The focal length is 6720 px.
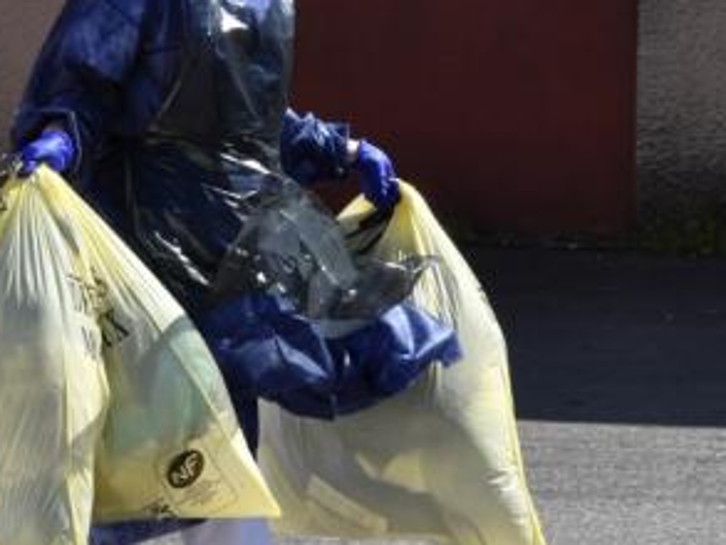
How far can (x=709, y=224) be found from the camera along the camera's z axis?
80.5 feet

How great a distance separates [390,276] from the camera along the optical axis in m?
12.3

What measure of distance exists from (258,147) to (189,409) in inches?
31.4

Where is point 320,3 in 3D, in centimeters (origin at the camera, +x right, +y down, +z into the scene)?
(-15, -99, 2467)

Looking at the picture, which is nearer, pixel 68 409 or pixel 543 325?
pixel 68 409

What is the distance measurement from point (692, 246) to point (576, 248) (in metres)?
0.45

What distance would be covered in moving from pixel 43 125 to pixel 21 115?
71 mm

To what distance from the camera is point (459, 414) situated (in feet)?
40.7

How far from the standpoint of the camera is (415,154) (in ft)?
80.9

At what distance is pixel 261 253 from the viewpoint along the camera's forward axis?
1194 centimetres

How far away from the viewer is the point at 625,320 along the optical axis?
22.0 meters

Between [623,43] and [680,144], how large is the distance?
16.7 inches

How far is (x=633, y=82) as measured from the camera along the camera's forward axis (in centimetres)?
2446

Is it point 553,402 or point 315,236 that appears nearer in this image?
point 315,236

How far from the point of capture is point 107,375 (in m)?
11.6

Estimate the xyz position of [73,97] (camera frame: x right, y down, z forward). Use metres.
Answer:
(-0.51, -0.31, 11.89)

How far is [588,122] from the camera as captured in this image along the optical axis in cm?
2452

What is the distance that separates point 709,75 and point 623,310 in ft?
7.25

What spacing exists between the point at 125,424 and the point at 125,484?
103 millimetres

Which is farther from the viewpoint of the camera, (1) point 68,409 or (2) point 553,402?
(2) point 553,402

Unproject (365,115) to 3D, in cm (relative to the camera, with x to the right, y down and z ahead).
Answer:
(1, -58, 2466)

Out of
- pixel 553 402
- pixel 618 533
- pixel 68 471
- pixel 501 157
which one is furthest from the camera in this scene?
pixel 501 157

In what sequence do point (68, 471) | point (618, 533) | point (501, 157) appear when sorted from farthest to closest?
point (501, 157) > point (618, 533) > point (68, 471)
